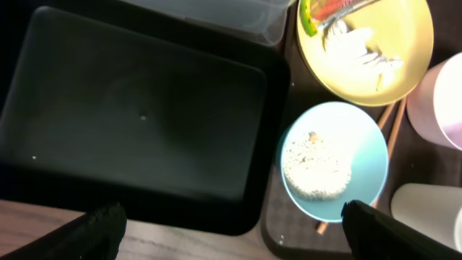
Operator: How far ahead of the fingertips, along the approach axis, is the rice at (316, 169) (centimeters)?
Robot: About 15.9 centimeters along the axis.
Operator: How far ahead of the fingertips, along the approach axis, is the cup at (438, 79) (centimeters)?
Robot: About 19.2 centimeters along the axis.
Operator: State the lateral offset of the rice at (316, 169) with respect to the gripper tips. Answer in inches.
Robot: 3.9 inches right or so.
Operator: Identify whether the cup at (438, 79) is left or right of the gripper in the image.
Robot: My answer: right.
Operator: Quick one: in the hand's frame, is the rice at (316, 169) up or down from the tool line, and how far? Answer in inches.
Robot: It's 3.6 inches down.
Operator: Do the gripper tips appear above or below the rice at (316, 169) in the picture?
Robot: The gripper tips appear below the rice at (316, 169) in the picture.
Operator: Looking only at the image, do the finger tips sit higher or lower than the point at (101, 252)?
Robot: In the image, the finger tips appear higher than the point at (101, 252).
